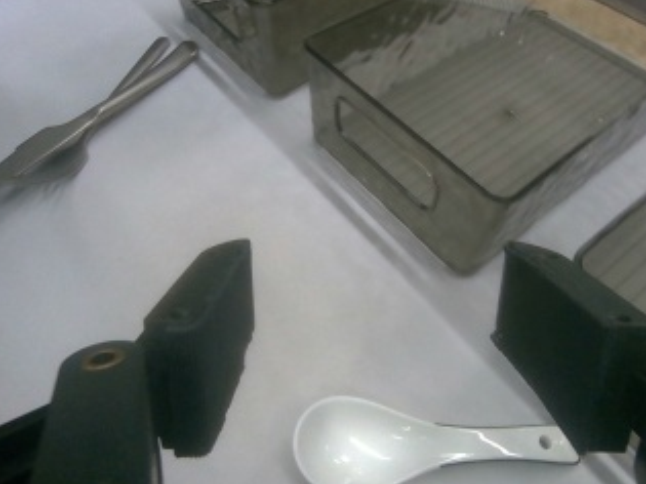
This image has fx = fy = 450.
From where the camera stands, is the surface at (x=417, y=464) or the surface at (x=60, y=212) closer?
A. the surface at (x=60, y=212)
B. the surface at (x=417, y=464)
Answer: B
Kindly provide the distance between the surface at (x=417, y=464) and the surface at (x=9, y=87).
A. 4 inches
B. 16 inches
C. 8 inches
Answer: B
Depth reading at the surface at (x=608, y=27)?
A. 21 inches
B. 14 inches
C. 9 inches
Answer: B
